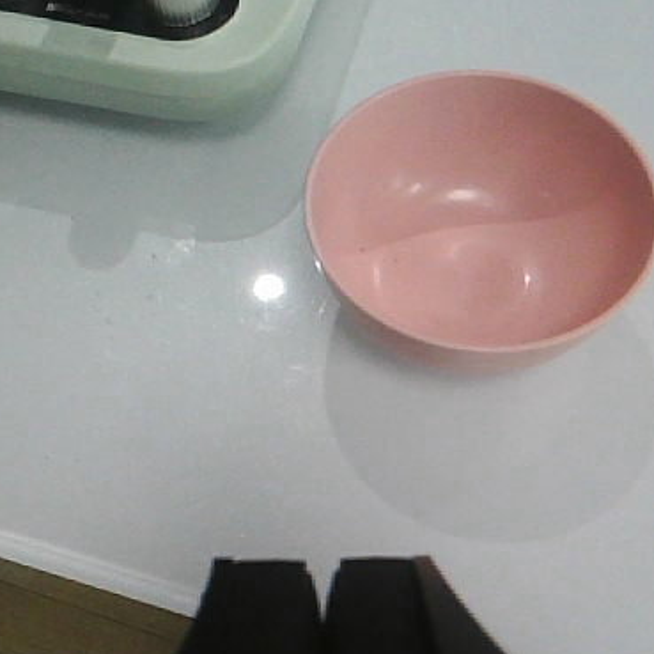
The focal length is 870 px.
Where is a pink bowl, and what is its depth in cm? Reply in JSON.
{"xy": [482, 210], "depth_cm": 38.2}
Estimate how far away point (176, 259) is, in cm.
39.7
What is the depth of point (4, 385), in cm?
37.0
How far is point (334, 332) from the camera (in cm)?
37.9
